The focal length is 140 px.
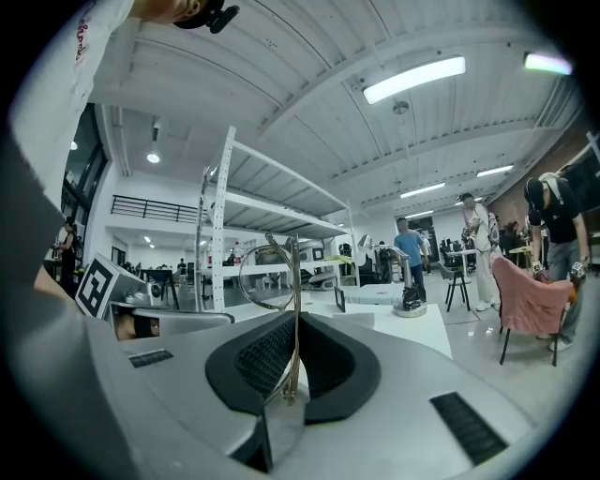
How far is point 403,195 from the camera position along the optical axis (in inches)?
119.06

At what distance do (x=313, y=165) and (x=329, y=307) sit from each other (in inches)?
103.12

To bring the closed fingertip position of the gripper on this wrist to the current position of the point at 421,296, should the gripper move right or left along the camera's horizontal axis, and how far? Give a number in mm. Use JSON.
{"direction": "right", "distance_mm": 509}

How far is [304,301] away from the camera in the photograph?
3.001ft

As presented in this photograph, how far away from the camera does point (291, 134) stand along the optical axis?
71.91 inches

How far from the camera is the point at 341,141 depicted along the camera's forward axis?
1.989 meters

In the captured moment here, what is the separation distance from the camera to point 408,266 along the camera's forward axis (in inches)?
19.50

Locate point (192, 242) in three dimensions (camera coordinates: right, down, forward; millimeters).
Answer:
(-4594, 124, 5202)

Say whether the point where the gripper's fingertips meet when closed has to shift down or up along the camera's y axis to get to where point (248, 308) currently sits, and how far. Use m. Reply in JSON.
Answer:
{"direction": "down", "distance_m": 0.567}

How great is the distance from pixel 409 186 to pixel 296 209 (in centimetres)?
355.1

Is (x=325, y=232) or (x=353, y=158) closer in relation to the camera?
(x=325, y=232)

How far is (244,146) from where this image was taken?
87.2 centimetres

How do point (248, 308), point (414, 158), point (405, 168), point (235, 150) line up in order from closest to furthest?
1. point (235, 150)
2. point (248, 308)
3. point (414, 158)
4. point (405, 168)

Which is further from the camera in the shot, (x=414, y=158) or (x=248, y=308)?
(x=414, y=158)

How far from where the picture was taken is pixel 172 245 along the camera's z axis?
460.2cm

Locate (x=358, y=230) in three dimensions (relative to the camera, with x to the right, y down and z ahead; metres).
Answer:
(2.164, -0.345, 5.031)

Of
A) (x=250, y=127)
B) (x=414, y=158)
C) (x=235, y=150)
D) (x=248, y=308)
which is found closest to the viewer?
(x=235, y=150)

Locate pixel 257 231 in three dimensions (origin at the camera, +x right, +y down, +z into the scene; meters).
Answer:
(-0.476, -0.093, 1.529)

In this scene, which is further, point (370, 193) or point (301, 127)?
point (370, 193)

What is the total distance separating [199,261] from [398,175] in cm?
411.9

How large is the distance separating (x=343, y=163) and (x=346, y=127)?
2.924 ft

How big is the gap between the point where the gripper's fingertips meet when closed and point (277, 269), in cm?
83.8

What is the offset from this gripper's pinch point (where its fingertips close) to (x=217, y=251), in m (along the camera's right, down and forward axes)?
(-0.402, 0.007, 0.530)

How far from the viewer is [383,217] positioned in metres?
4.446

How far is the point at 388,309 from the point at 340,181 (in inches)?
112.25

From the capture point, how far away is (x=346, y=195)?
3.953 meters

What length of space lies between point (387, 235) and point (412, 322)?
473.9cm
